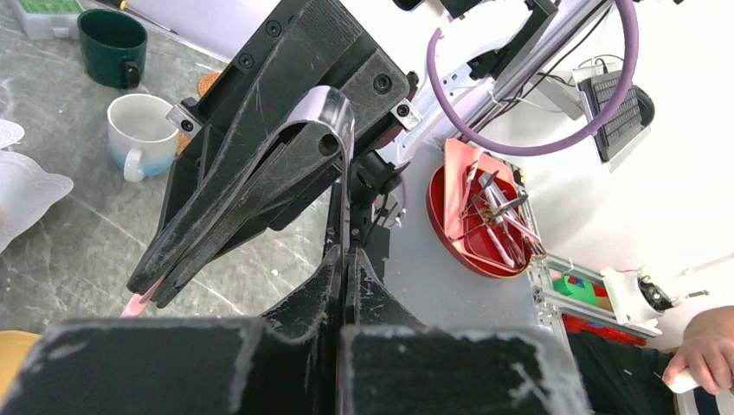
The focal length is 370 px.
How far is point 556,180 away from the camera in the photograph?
1474 millimetres

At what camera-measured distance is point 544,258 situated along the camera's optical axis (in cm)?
91.7

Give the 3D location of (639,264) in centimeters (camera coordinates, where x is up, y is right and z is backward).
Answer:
(-27.5, 138.5, -187.4)

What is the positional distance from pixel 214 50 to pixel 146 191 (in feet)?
1.36

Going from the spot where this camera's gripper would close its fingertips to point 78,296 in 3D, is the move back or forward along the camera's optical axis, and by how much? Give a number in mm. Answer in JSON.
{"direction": "forward", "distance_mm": 290}

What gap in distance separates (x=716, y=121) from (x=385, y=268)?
125.4 centimetres

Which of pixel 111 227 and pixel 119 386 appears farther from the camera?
pixel 111 227

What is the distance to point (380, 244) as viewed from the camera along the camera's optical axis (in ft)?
2.30

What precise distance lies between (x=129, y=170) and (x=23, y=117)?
194 millimetres

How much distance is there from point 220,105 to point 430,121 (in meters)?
0.42

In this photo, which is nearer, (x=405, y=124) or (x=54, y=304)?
(x=405, y=124)

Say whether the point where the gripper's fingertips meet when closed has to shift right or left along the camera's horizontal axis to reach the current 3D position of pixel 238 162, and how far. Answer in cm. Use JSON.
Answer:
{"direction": "left", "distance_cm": 4.2}

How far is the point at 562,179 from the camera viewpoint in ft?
4.81

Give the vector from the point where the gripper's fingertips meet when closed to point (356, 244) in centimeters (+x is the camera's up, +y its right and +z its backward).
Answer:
(-4.4, -1.2, -52.4)

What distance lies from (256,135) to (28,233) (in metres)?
0.48

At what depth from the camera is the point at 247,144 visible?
0.463ft

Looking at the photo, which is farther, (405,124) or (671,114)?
(671,114)

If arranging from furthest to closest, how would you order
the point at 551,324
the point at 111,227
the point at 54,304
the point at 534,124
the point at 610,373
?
the point at 534,124, the point at 610,373, the point at 551,324, the point at 111,227, the point at 54,304

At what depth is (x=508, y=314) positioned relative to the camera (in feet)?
2.53

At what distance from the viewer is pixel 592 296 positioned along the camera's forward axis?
37.60 inches

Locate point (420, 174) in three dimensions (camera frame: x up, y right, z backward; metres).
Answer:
(0.083, 0.126, -0.873)

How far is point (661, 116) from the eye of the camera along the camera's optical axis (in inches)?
46.78

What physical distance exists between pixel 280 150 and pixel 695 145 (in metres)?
1.64

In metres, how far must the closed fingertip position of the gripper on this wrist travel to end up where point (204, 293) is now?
0.43

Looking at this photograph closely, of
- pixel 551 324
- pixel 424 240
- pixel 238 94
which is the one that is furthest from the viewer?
pixel 551 324

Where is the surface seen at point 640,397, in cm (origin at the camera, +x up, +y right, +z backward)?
(-46.5, 67.9, -91.5)

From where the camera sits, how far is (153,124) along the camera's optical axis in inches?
21.39
